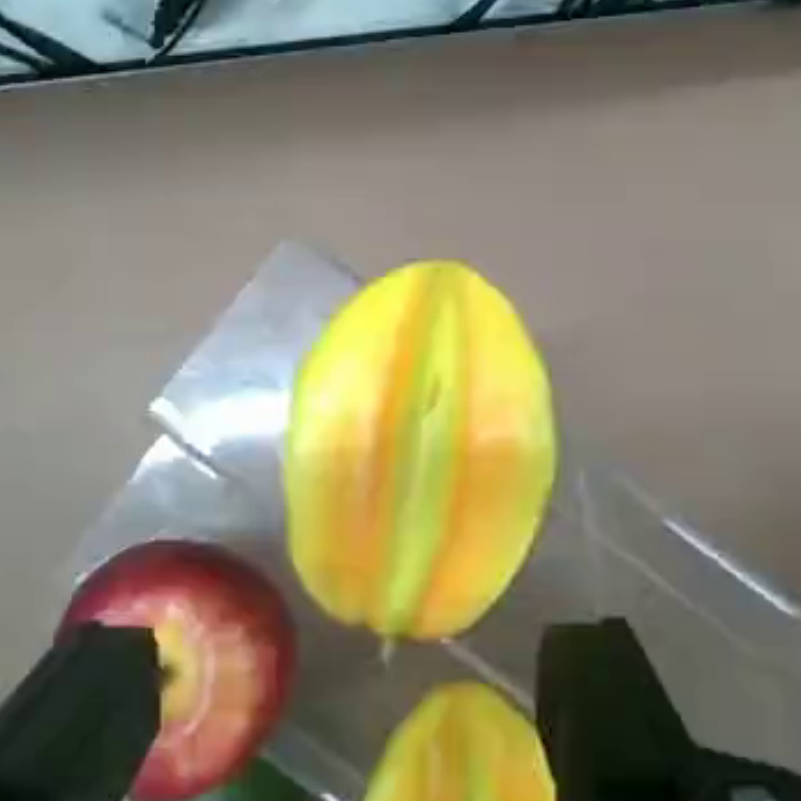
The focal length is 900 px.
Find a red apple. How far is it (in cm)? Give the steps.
Pixel: (215, 617)
Edge pixels: (144, 545), (237, 769)
Size in the image = √((237 − 144)² + (769 − 545)²) = 243 px
True size ≈ 7.4 cm
Distance = focal length × true size ÷ size in the image = 900 × 7.4 ÷ 243 = 27.4 cm
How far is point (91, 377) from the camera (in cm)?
42.7
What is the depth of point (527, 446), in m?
0.234
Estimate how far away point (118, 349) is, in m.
0.429
